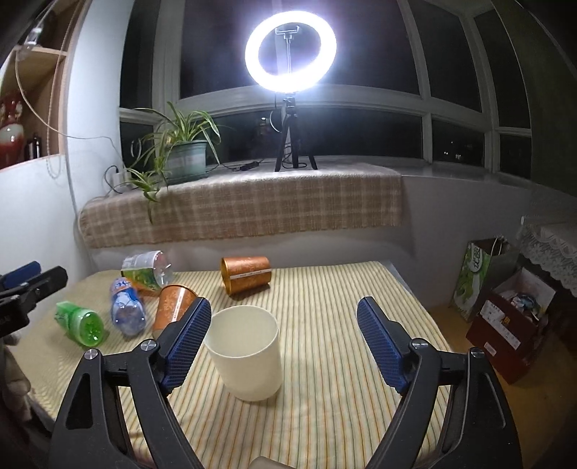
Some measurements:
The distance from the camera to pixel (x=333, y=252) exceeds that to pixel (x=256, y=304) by 0.150 m.
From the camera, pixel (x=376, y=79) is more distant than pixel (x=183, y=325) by 0.895 m.
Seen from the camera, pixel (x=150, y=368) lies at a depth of 0.057 m.
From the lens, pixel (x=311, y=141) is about 1.137 m away.
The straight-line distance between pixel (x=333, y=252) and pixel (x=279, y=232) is 0.138 m.
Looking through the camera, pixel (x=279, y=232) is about 0.498 m away.
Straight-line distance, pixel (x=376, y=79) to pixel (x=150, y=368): 1.480 m.
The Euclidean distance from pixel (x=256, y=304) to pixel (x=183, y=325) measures 0.294 m.
